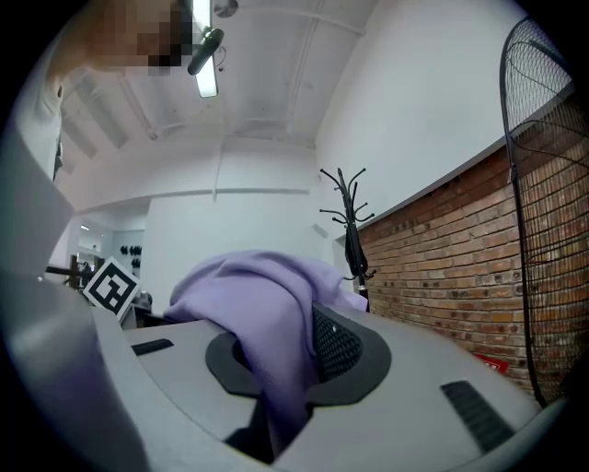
Locate a coat rack and estimate the distance from the camera (meters). (Use n/a if it's out of view.)

x=348, y=221, 0.79 meters

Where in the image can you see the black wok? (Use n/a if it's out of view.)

n/a

